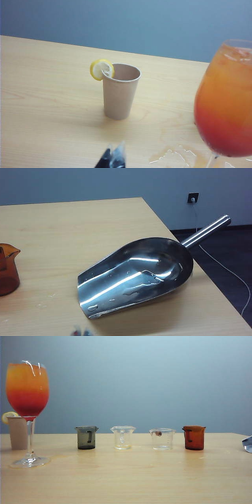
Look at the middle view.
**How far is it, along the gripper's heading, from the fingertips to the scoop @ (137,275) in centimetres? Round it.**
Roughly 20 cm.

**The scoop @ (137,275): left or right of the hand?**
Right.

